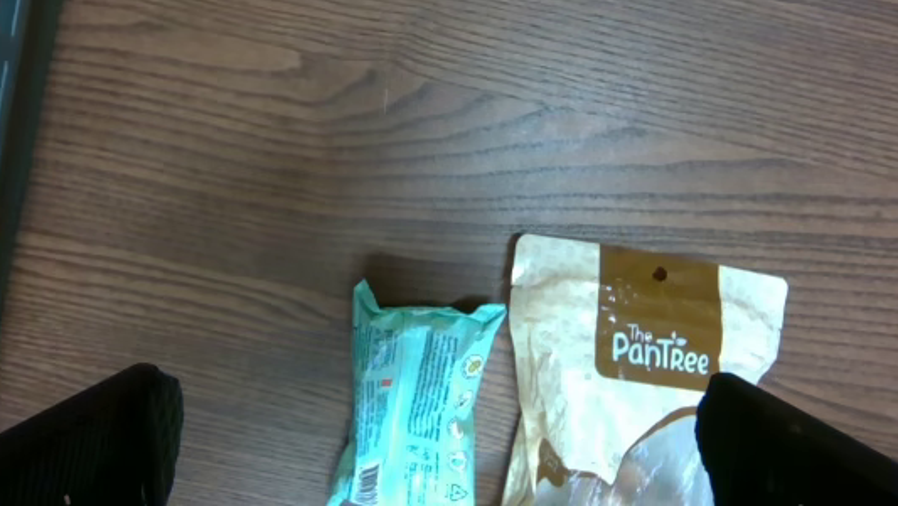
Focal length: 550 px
Query: In a horizontally flipped, selfie-style version of this photo, is the PanTree pouch @ (637, 321) on the right or left?
Result: left
Query: Numbering them 1 and 2 from the left in this photo, which gets number 1, the green packet @ (420, 346) or the PanTree pouch @ (637, 321)?
Result: the green packet
